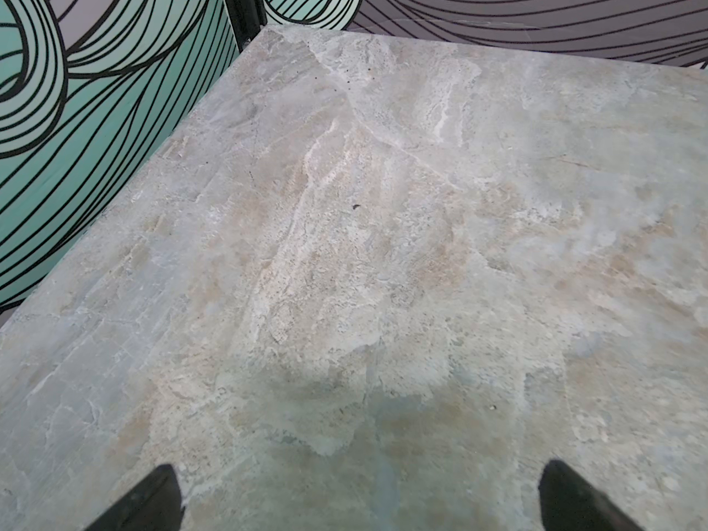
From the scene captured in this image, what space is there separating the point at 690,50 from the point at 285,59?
0.363 meters

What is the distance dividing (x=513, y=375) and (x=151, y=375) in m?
0.173

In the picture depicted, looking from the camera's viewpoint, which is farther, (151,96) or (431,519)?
(151,96)

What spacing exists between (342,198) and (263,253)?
0.204ft

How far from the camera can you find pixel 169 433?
0.166 m

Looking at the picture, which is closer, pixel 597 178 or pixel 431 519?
pixel 431 519

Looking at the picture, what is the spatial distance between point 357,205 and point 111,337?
0.153 meters

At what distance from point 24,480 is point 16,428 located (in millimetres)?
25

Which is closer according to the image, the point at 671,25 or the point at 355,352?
the point at 355,352

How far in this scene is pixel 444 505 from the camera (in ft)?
0.478

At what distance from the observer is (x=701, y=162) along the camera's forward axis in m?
0.245

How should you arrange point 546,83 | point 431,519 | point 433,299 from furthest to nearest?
1. point 546,83
2. point 433,299
3. point 431,519

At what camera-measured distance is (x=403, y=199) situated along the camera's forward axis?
0.787ft

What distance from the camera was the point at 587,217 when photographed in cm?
22.4

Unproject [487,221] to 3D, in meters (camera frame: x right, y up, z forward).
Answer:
(0.081, 0.025, 0.226)

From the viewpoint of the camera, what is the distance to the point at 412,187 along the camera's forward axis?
24.5cm

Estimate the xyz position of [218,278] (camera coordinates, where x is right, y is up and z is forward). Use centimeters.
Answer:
(-7.7, -0.7, 21.2)

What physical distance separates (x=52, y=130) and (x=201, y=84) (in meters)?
0.164

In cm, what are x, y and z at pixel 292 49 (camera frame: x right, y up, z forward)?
(-5.9, 19.2, 35.5)

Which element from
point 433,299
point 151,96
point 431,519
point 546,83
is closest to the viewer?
point 431,519

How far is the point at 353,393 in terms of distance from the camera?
0.565ft

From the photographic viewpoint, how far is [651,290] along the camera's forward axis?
0.637ft

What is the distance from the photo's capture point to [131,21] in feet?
0.973
